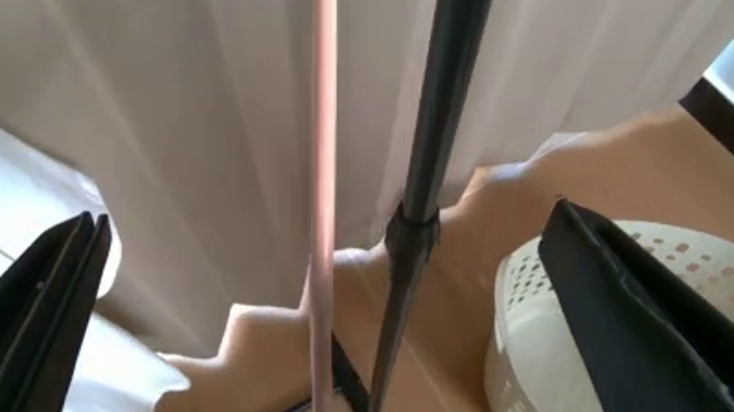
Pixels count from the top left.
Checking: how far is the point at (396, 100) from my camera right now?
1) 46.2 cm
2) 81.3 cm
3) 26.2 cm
2
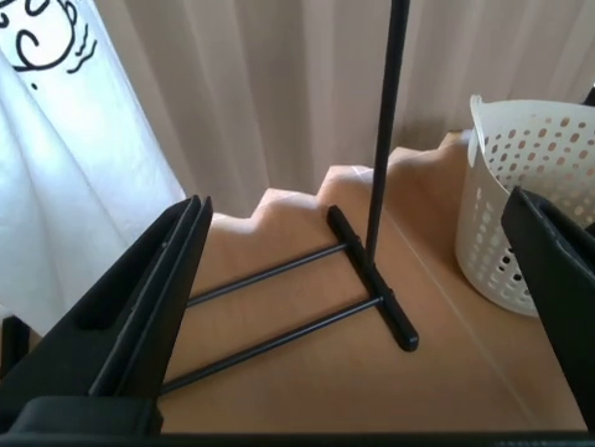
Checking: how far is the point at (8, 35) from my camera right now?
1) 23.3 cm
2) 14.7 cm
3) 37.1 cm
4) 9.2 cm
3
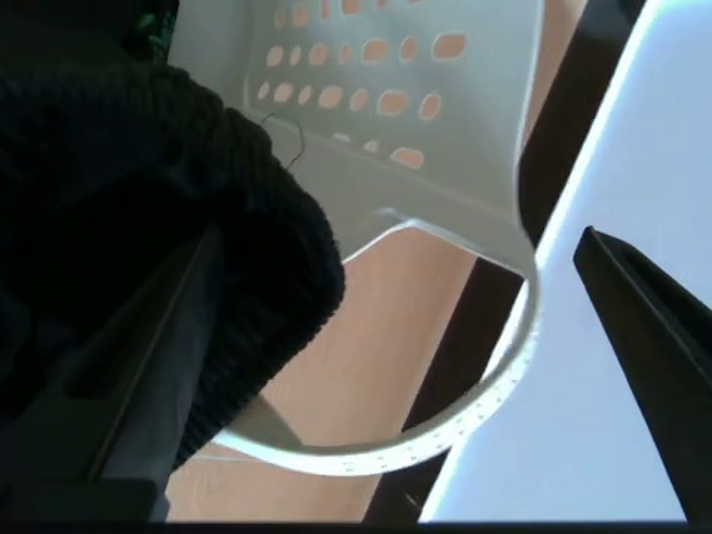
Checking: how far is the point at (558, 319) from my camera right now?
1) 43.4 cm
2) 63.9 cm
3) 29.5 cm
2
